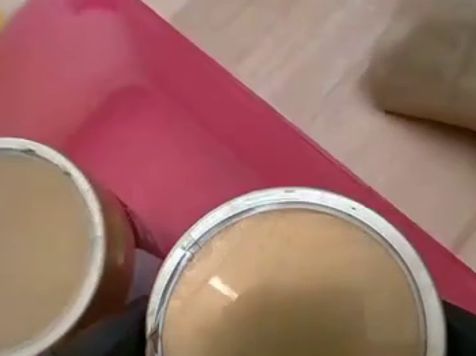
From the tips of the fingers, how far is it to the tan open-topped cylinder at pixel (x=297, y=318) (inches)? No need to be exact. Answer in JSON.

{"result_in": 1}

